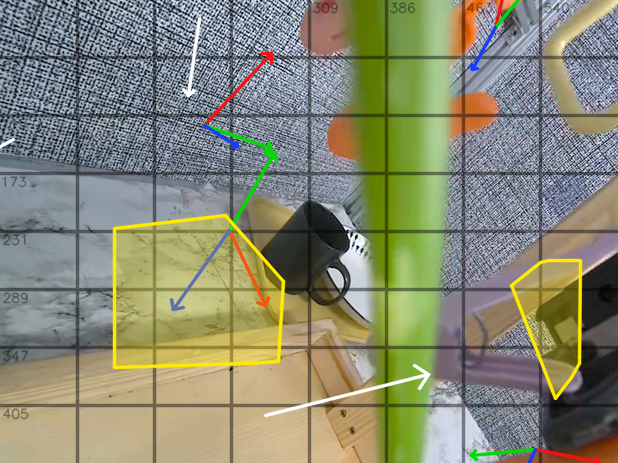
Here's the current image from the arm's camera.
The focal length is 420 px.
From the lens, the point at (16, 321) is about 360 millimetres away.
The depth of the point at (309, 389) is 490 millimetres.
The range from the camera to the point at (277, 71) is 581 millimetres.
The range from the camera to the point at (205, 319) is 471 millimetres.
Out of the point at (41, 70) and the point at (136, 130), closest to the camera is the point at (41, 70).
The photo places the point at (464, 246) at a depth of 793 millimetres.
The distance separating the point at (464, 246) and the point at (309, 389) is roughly 455 millimetres.
